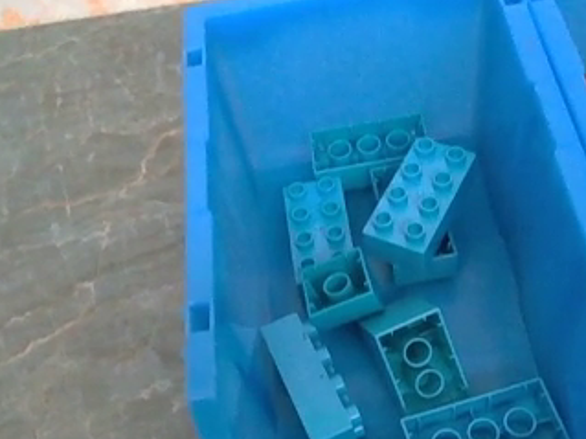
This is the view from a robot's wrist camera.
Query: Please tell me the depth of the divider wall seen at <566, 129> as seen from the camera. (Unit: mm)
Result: 273 millimetres
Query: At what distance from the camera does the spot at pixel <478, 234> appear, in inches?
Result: 15 inches
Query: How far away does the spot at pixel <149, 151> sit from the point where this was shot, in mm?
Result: 465 millimetres
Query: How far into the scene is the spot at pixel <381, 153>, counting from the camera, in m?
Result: 0.40 metres
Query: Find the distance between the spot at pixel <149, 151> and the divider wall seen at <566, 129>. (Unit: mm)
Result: 272 millimetres
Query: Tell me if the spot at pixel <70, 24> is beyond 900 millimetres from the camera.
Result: no
